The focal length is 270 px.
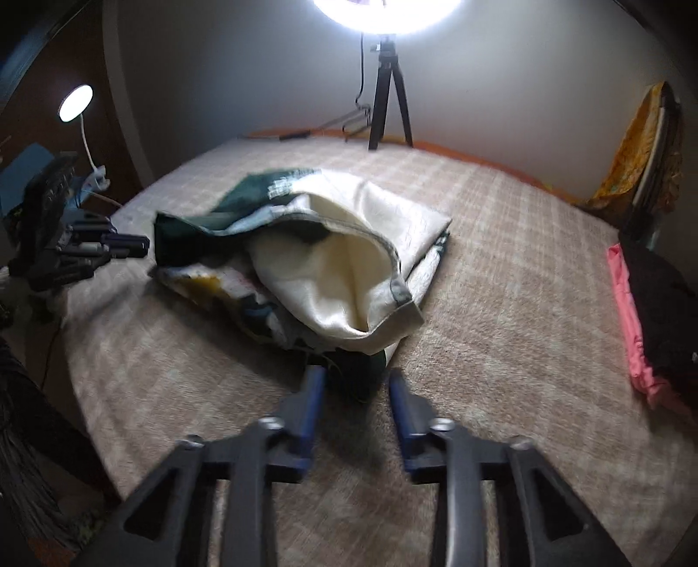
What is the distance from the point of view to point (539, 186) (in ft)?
1.109

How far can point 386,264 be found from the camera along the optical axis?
0.142 meters

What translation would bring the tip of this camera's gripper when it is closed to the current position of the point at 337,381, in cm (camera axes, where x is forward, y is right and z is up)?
(1.8, -0.9, -0.8)

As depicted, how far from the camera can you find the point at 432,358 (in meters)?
0.158

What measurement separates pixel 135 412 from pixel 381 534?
6.87 inches

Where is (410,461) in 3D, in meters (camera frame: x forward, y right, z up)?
(0.068, 0.017, -0.046)

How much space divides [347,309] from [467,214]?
193 millimetres

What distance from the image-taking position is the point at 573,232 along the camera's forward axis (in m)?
0.246

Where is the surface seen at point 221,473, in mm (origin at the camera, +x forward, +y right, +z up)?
(62, -38, -51)

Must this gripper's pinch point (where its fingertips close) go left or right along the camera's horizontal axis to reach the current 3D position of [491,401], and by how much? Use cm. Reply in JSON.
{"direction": "right", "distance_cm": 8.1}

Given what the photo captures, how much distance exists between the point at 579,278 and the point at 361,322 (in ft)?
0.737

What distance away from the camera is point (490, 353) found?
0.157 m

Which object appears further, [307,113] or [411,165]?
[307,113]

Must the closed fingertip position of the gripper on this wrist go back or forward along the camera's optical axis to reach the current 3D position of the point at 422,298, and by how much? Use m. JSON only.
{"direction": "forward", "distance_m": 0.058}

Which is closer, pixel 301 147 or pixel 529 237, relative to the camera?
pixel 529 237

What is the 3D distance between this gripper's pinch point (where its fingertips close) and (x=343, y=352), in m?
0.017

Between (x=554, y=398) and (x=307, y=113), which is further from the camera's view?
(x=307, y=113)

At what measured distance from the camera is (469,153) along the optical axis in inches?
16.02

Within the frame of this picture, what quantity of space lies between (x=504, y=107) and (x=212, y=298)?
48.8cm

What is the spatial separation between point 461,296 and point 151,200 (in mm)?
511

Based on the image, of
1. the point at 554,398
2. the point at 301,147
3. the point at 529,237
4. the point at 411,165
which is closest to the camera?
the point at 554,398

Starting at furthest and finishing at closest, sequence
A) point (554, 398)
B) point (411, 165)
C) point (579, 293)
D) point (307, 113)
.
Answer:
point (307, 113), point (411, 165), point (579, 293), point (554, 398)

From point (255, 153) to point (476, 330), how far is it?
486 millimetres

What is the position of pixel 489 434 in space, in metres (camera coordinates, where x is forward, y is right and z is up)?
(0.125, 0.076, -0.073)

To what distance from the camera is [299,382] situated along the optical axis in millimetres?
155

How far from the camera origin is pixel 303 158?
1.289 ft

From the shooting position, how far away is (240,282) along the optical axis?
0.175 metres
